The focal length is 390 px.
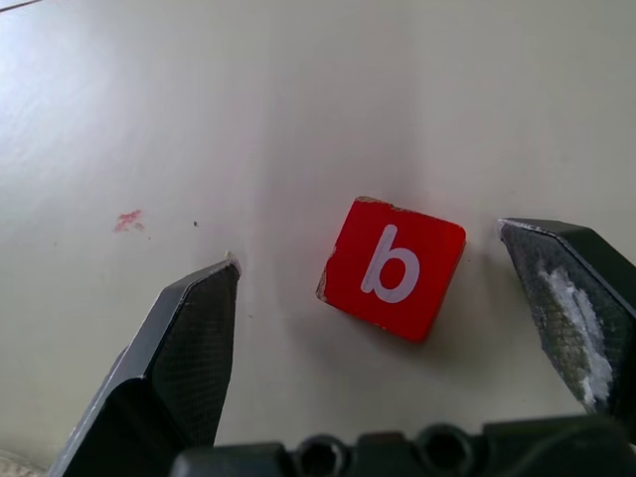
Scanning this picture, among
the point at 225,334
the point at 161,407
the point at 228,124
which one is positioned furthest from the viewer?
the point at 228,124

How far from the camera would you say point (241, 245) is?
0.123 metres

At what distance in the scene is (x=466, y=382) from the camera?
97mm

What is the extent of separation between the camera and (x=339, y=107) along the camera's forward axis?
129mm

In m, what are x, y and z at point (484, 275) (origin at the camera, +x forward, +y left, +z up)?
(0.104, -0.046, -0.010)

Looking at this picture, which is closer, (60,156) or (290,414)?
(290,414)

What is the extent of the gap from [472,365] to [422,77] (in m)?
0.088

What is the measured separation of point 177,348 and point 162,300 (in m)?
0.011

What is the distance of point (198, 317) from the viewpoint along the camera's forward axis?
0.258 feet

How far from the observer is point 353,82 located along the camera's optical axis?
13.1cm

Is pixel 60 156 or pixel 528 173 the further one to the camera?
pixel 60 156

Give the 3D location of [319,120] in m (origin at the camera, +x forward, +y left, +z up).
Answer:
(0.130, -0.002, 0.039)

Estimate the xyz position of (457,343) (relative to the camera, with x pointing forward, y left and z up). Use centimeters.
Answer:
(10.0, -3.7, -2.7)

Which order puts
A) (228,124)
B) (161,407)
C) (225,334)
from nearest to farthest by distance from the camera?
(161,407) → (225,334) → (228,124)

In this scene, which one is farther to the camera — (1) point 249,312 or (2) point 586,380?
(1) point 249,312

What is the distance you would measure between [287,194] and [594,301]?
0.085 meters

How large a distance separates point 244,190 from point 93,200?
0.192ft

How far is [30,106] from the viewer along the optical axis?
0.547 feet

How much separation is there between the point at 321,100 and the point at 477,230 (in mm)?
66

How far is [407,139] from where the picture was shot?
0.121 meters

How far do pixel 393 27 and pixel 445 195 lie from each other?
6.4cm

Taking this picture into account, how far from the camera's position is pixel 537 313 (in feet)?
0.276

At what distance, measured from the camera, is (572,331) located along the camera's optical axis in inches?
2.84
